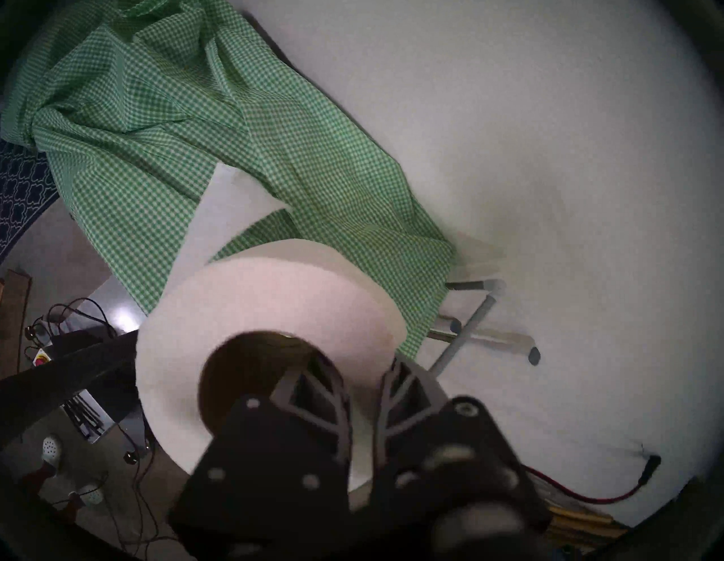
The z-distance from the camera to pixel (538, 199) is 0.26 meters.
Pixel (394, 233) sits 0.36 meters from the camera.
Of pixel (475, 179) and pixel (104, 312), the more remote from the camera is pixel (104, 312).
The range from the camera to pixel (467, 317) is 0.55 meters.
